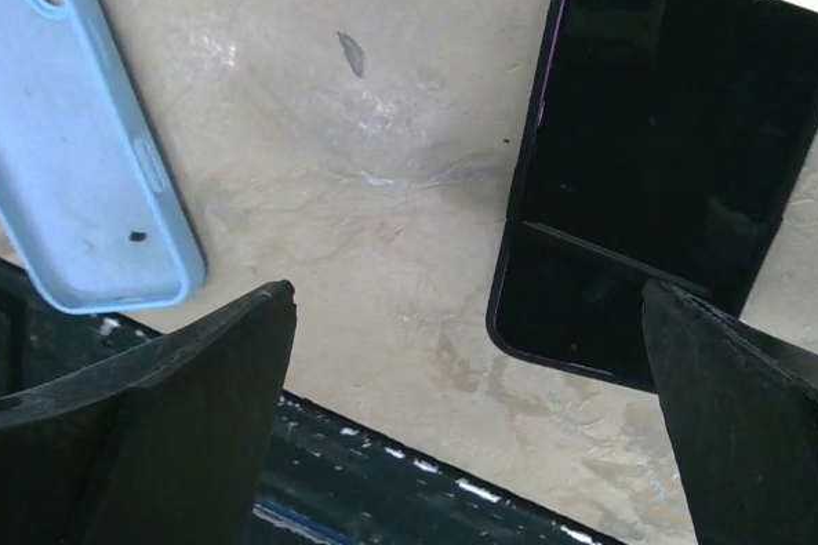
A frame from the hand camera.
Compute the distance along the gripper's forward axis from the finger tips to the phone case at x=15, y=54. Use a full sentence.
The approach-axis offset between the TCP and the phone case at x=15, y=54 is 4.0 in.
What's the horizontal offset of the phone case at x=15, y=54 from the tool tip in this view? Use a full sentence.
To be in line with the phone case at x=15, y=54, the fingertips should slide 6.2 in left.
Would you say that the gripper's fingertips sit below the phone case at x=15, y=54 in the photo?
Yes.
